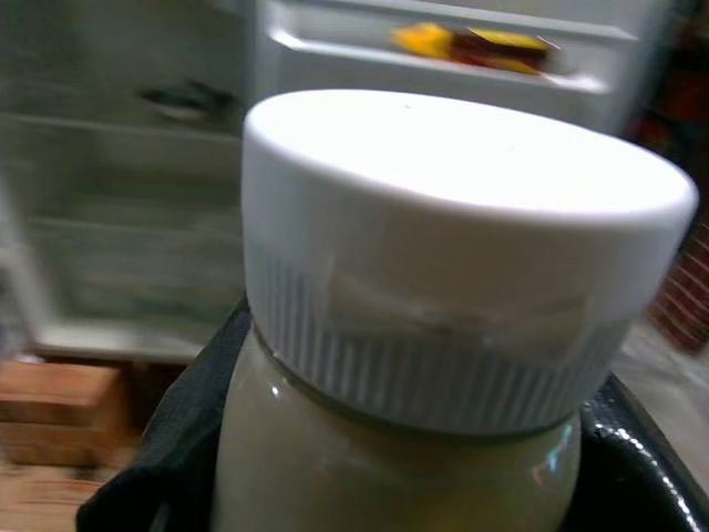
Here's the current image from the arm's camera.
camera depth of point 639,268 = 6.5 centimeters.
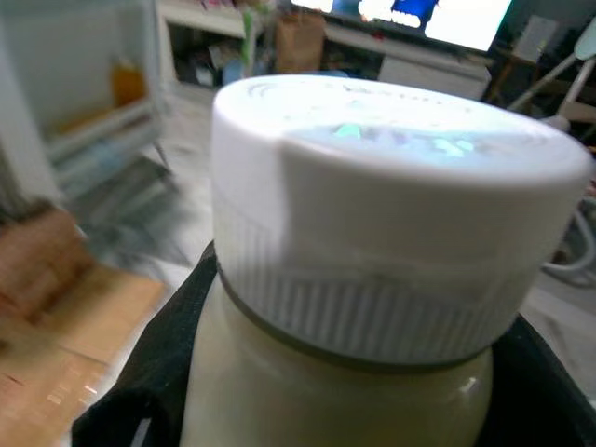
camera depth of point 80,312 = 90.5 centimeters.
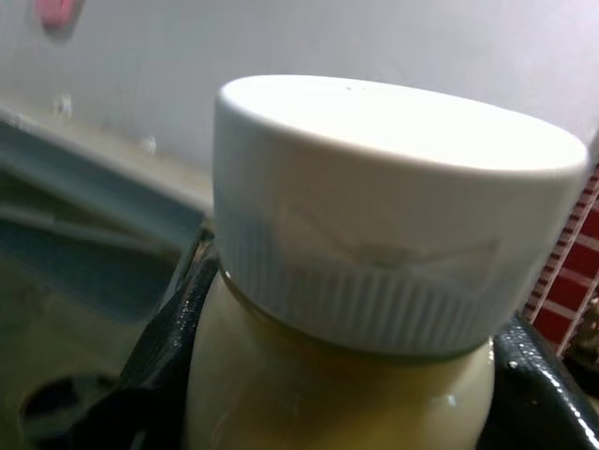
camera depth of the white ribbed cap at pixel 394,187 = 6.0 centimeters.
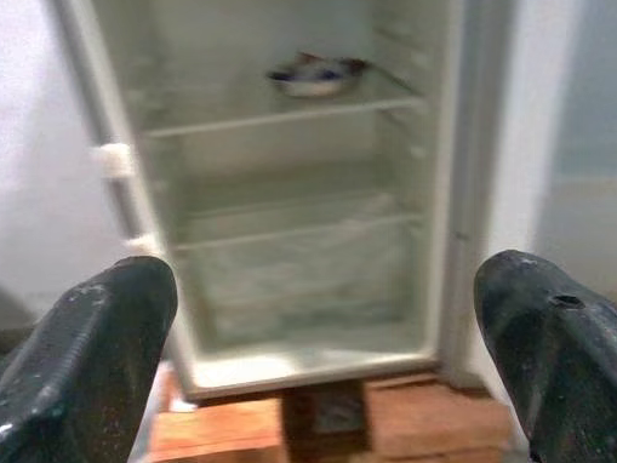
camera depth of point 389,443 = 74.2 centimeters.
